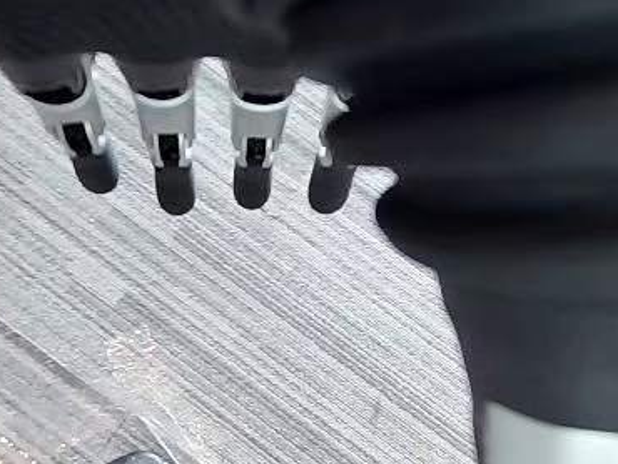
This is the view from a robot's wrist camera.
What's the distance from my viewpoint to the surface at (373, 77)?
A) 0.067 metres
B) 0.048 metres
A)
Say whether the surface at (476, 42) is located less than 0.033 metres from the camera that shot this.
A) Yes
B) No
B)
